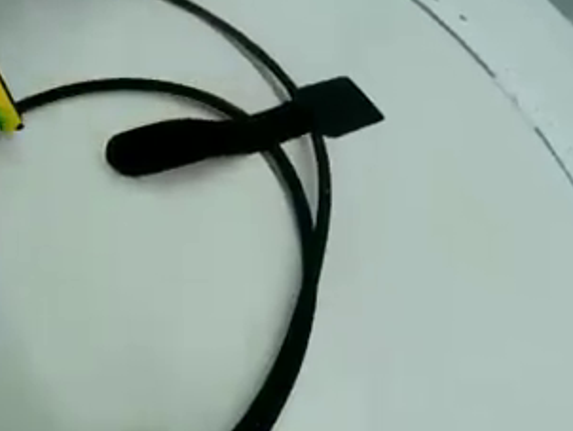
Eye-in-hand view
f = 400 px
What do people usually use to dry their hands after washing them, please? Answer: A towel.
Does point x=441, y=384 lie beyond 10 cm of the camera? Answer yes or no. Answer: Yes.
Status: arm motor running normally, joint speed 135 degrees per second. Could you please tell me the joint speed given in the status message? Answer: The joint speed is 135 degrees per second.
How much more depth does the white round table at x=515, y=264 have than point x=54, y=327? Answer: My estimate is 8.2 cm.
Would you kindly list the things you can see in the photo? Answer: I can see a black tool with a flat, angled tip, dark cable, part of a yellow object and a white surface.
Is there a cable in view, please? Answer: Yes, a dark cable is in view.
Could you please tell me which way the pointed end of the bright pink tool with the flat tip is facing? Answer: The tool is black, pointing right.
